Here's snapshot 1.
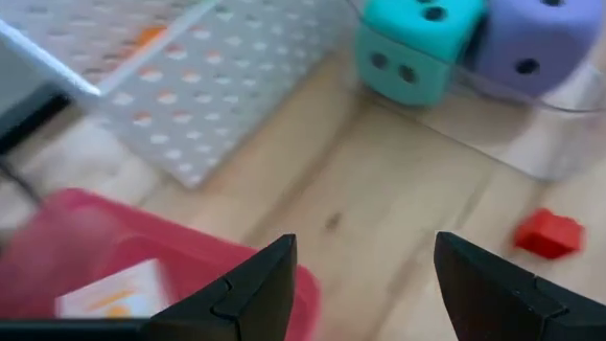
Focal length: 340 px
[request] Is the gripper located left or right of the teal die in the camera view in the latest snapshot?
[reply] Left.
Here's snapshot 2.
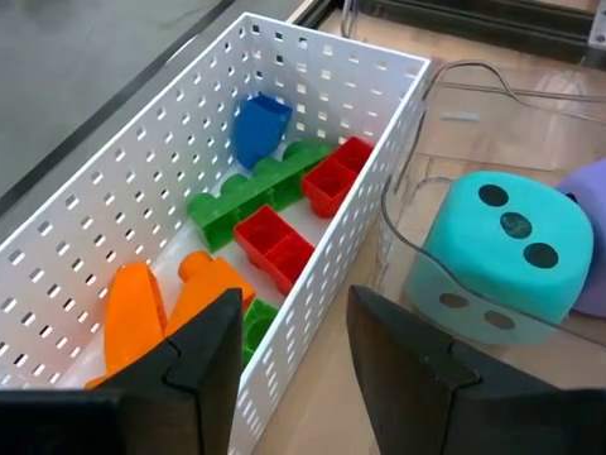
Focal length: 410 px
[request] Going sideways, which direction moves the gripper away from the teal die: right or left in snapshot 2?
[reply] Left.
